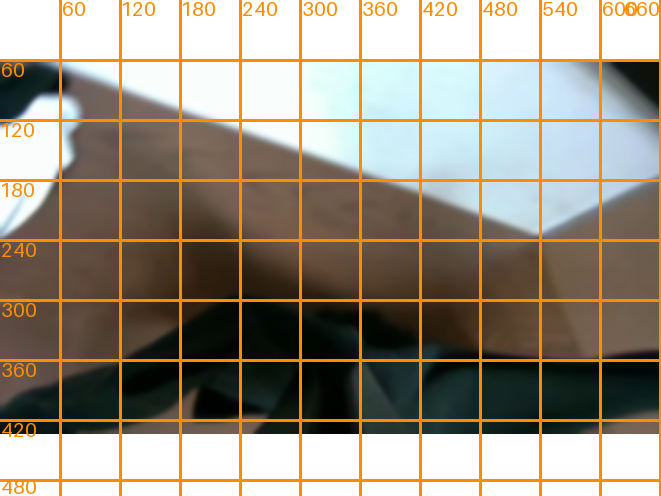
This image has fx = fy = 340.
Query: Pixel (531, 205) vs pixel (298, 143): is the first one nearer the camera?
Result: No.
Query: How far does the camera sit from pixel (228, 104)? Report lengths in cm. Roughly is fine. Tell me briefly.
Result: 55 centimetres, roughly.
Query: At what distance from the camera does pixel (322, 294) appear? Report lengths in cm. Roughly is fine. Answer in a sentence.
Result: I'd say 53 centimetres.
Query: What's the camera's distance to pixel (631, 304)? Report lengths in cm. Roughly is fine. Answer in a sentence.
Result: I'd say 79 centimetres.
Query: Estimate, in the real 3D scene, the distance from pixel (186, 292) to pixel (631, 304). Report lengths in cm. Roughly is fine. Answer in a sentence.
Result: It comes to 97 centimetres.
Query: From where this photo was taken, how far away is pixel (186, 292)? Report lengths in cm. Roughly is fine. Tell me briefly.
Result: Roughly 43 centimetres.
